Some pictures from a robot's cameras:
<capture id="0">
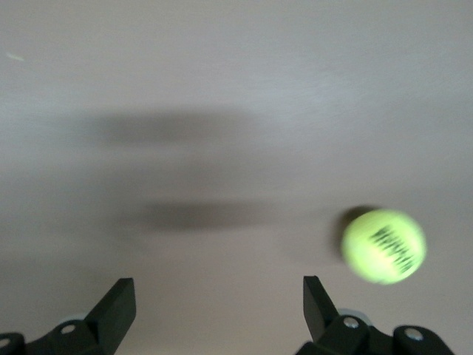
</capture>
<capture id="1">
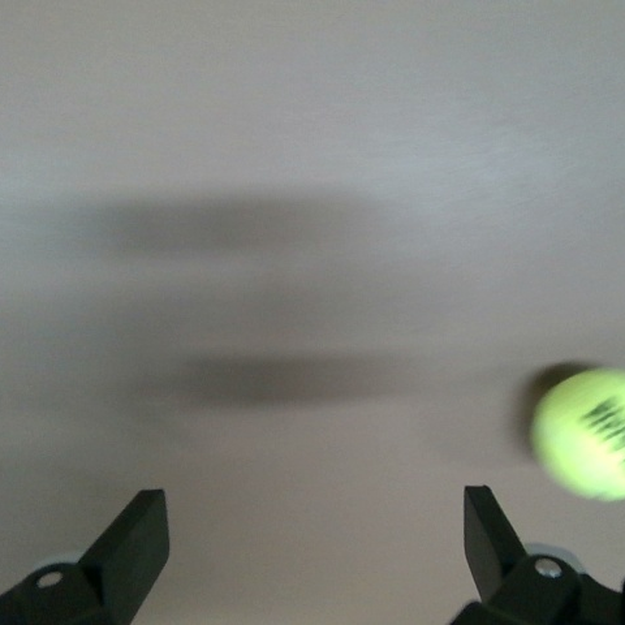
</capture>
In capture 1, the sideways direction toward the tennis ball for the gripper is right.
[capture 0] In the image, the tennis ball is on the right.
